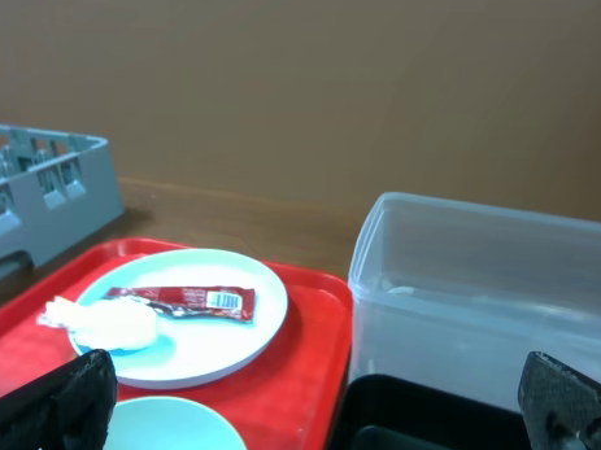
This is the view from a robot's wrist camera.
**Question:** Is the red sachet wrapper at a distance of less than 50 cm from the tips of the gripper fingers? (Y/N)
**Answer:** Y

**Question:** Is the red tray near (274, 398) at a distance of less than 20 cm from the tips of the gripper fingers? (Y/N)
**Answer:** N

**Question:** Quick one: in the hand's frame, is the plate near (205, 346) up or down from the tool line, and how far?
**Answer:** down 17.2 cm

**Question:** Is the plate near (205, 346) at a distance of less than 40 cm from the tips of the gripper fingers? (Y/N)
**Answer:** Y

